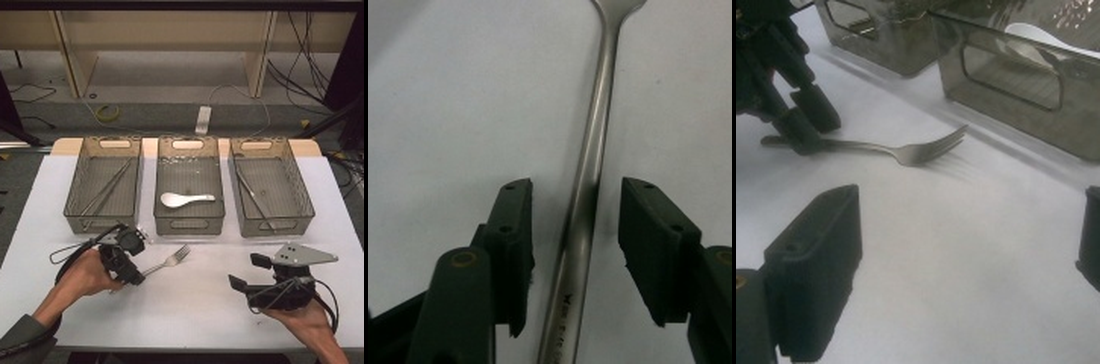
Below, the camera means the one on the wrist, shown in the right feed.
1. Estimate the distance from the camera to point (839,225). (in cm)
8.2 centimeters.
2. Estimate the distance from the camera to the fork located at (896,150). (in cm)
27.9 centimeters.
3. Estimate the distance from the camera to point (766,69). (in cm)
27.3 centimeters.
